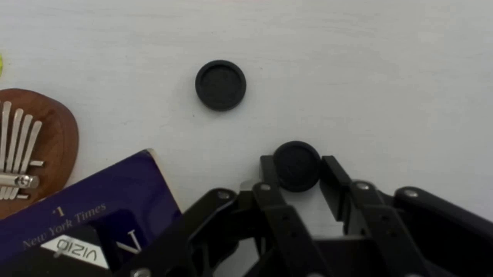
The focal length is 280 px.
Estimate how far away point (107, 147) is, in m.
0.168
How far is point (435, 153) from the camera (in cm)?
18.3
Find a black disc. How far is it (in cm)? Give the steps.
Pixel: (220, 80)
Edges: (195, 85), (245, 85)
Span in pixels = 245 - 195 = 50 px
Physical span: about 3.1 cm
Depth = focal length * physical span / span in pixels = 280 * 3.1 / 50 = 17.4 cm
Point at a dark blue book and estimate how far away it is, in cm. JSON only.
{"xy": [120, 201], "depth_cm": 13.5}
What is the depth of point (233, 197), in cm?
11.8
